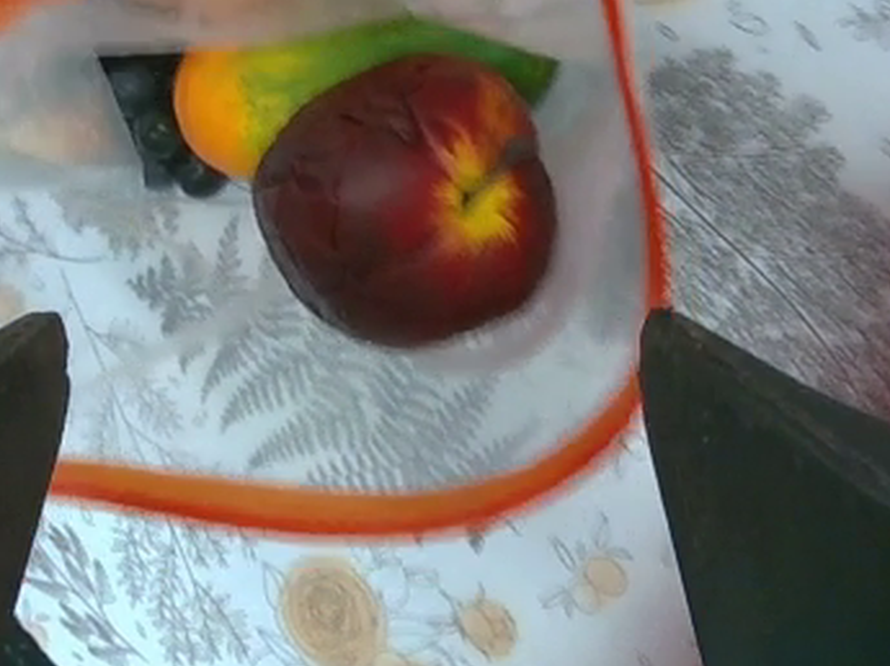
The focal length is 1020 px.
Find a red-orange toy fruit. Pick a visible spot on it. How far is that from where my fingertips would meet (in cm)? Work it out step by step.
Where the fingertips would meet: at (352, 338), depth ≈ 14.9 cm
Red-orange toy fruit: at (403, 197), depth ≈ 21.0 cm
Ahead = object depth - fingertip depth = 21.0 - 14.9 = 6.1 cm
Right of the fingertips ≈ 1.0 cm
Down from the fingertips ≈ -2.1 cm
Straight-line distance = sqrt(ahead^2 + right^2 + down^2) = sqrt(6.1^2 + 1.0^2 + (-2.1)^2) = 6.5 cm
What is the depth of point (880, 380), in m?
0.27
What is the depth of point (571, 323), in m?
0.30
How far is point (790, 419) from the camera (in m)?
0.10
